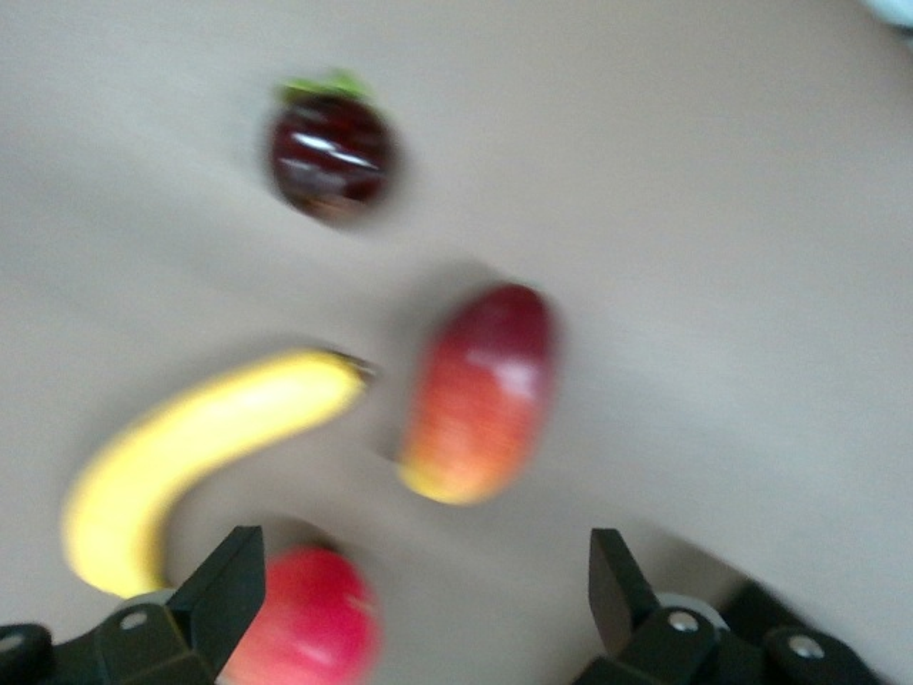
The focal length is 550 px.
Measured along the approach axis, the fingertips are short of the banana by 10.8 cm.
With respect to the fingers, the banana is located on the left.
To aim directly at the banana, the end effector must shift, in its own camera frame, up.
